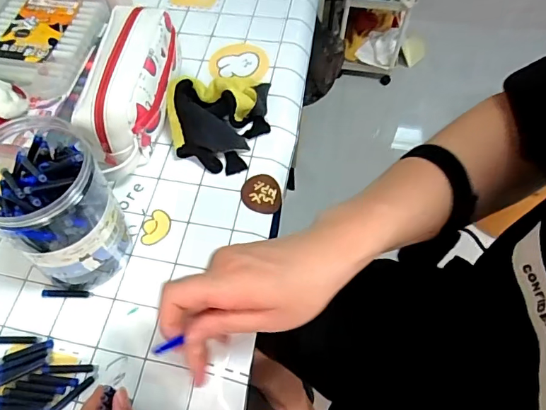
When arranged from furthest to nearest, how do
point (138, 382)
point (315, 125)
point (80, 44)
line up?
point (315, 125) > point (80, 44) > point (138, 382)

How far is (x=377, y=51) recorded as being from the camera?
1.59 m

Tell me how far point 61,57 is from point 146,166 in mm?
187

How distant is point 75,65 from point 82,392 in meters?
0.39

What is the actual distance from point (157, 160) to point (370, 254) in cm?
28.1

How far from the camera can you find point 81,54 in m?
0.56

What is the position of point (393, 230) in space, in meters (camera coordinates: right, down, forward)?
(0.092, 0.020, 0.362)

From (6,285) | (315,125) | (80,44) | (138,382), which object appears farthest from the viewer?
(315,125)

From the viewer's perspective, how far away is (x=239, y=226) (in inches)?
18.74

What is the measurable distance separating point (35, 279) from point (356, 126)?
1440mm

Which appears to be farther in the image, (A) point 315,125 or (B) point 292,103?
(A) point 315,125

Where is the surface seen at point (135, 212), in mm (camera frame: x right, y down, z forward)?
(-153, 8, 483)

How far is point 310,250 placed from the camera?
1.113ft

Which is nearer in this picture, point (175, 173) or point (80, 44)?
point (175, 173)

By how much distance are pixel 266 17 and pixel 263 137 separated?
0.22 meters

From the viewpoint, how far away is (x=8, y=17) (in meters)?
0.57

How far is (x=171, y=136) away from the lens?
0.52 metres

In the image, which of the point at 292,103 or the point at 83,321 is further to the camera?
the point at 292,103

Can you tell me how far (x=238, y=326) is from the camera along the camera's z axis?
1.084 ft

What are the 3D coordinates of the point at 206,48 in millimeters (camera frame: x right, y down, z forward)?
(-94, -219, 624)

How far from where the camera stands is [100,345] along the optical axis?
15.99 inches

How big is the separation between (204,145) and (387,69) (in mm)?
1265

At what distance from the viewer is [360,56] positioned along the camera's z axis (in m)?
1.58
